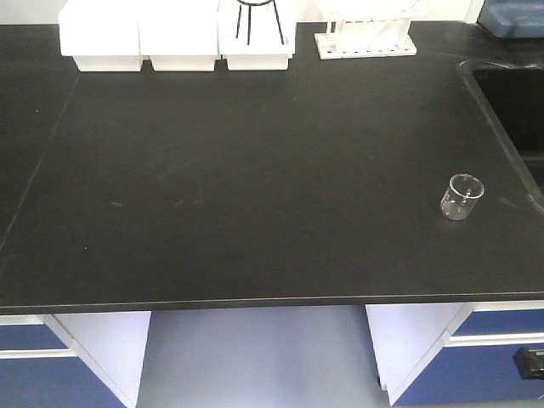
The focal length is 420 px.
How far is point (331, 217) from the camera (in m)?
0.651
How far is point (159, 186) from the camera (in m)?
0.697
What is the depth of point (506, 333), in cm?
74.6
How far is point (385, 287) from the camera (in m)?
0.581
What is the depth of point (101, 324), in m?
0.861
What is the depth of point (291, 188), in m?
0.695
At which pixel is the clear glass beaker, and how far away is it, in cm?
(457, 202), 66.0 cm
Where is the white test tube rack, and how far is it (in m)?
(355, 28), 0.931 m
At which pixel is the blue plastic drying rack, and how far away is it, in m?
(508, 19), 0.963 m
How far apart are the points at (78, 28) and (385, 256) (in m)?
0.784
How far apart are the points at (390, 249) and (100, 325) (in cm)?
60.8
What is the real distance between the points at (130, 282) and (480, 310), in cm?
53.9
